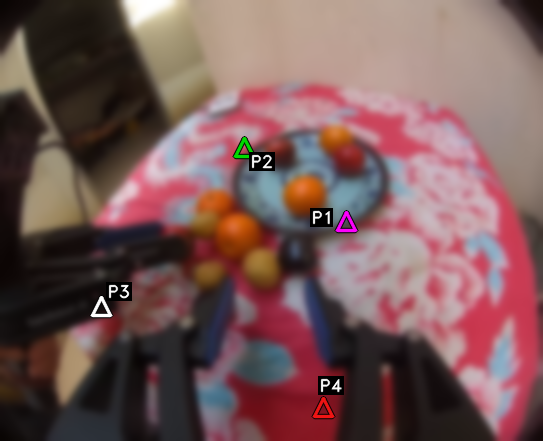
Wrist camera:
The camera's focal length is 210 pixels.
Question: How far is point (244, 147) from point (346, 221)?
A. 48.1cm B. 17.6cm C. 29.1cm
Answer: B

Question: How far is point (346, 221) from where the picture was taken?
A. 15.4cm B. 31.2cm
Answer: A

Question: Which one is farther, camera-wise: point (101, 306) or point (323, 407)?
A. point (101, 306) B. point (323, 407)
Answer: B

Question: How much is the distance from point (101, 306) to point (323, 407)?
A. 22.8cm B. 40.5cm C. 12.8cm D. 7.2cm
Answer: C

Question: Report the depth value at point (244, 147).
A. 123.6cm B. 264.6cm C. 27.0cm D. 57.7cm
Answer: C

